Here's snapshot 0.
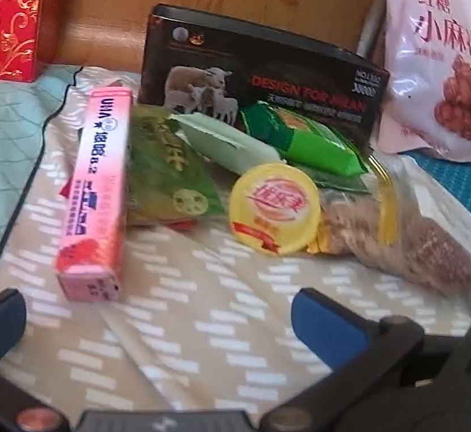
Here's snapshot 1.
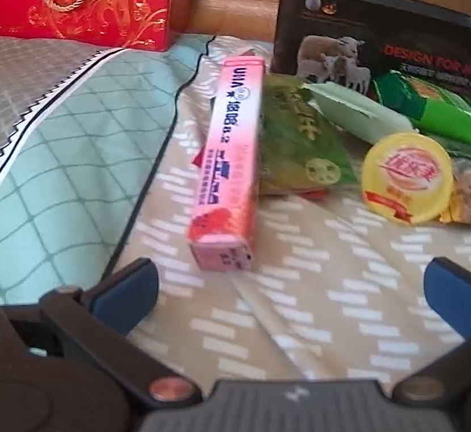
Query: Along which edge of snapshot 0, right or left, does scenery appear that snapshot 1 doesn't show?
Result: Right
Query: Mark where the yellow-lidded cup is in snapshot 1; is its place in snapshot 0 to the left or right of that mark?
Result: Left
